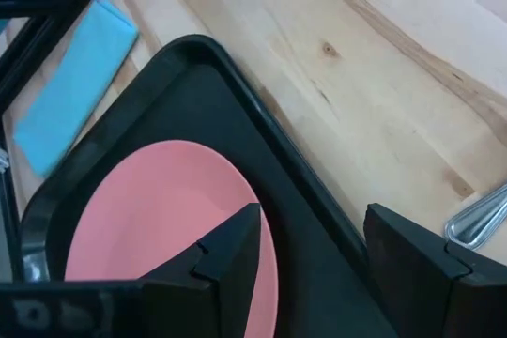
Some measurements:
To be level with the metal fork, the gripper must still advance 6.5 centimeters.
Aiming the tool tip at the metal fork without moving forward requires 9.9 centimeters to the right and 4.4 centimeters down.
